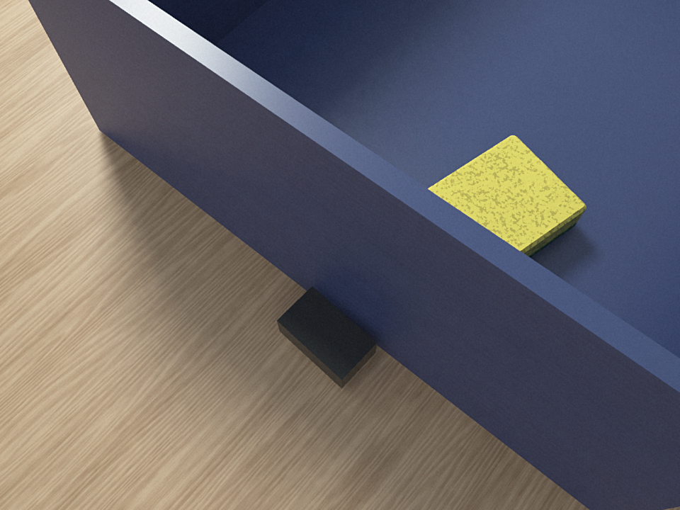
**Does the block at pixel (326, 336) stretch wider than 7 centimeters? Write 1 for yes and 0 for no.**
0

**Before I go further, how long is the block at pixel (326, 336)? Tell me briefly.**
Somewhere around 5.4 centimeters.

